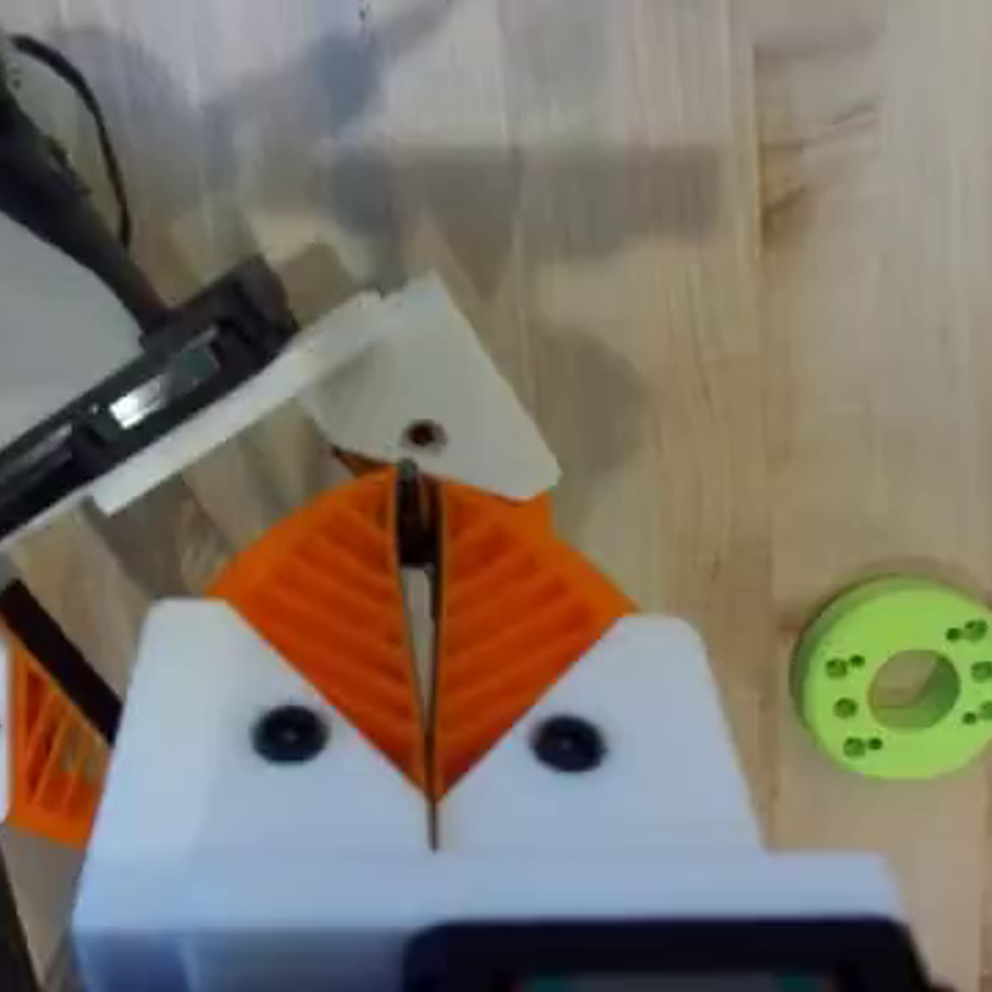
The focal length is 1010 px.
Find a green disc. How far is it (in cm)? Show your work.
Location: (902, 734)
Opposite edges: (828, 754), (978, 604)
Apparent span = sqrt((978 - 828)**2 + (754 - 604)**2) = 212 px
Real span ~ 8.6 cm
Distance = focal length * real span / apparent span = 1010 * 8.6 / 212 = 41.0 cm
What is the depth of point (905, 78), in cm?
36.9
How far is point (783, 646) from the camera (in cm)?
43.2
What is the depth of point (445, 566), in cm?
17.5
